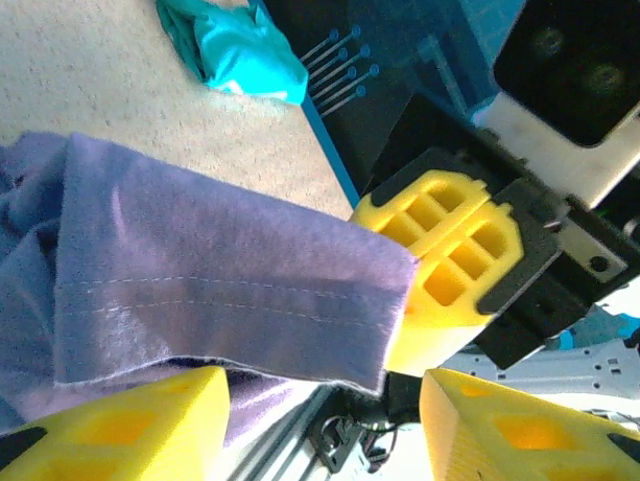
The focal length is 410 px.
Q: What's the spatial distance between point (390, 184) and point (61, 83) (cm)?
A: ~40.3cm
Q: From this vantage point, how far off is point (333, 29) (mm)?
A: ~724mm
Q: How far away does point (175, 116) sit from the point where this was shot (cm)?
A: ~49.0cm
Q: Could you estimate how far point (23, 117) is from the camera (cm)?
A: ~35.1cm
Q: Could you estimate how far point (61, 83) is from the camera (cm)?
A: ~38.9cm
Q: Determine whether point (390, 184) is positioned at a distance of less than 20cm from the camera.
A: Yes
